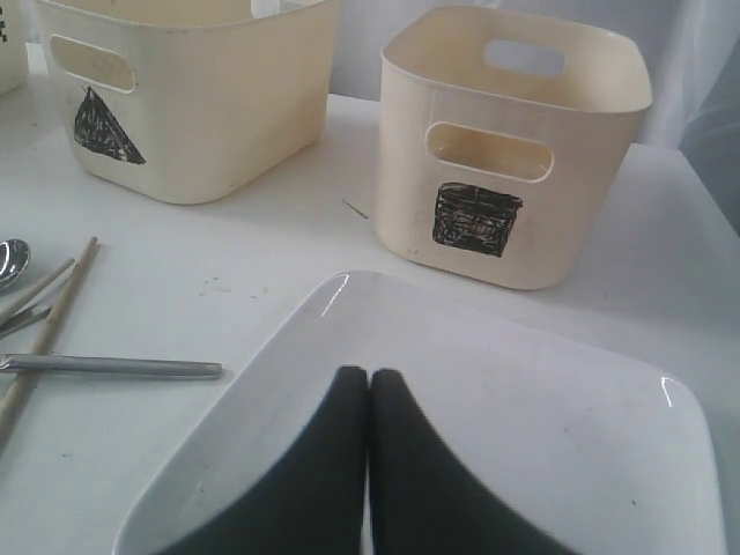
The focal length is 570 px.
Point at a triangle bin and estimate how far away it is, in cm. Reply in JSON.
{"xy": [195, 93], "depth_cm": 41.5}
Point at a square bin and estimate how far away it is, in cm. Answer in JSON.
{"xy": [508, 152], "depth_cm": 54.9}
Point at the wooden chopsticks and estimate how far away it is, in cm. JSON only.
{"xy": [45, 334], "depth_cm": 34.2}
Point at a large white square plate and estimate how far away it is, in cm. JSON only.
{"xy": [496, 429], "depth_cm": 31.7}
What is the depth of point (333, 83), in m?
0.786
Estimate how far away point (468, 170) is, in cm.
36.9
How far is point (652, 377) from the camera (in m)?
0.346
